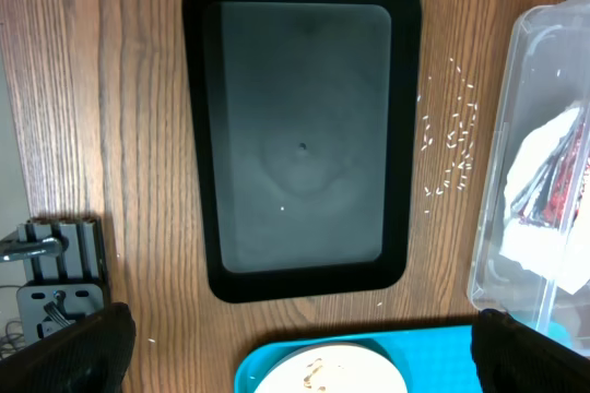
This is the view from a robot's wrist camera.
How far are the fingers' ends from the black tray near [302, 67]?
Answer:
0.267 meters.
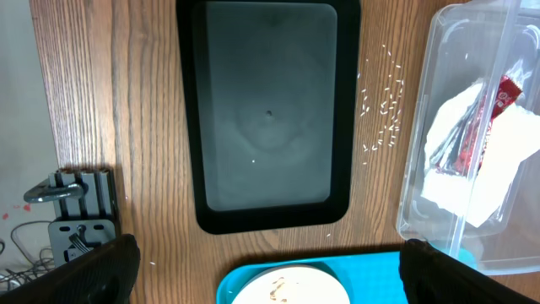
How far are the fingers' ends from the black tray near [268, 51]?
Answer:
0.267 meters.
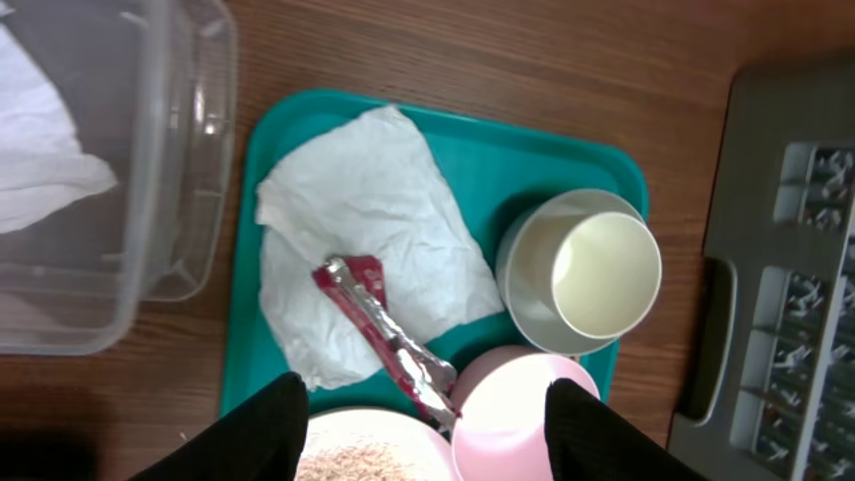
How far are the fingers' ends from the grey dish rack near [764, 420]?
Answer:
0.377 meters.
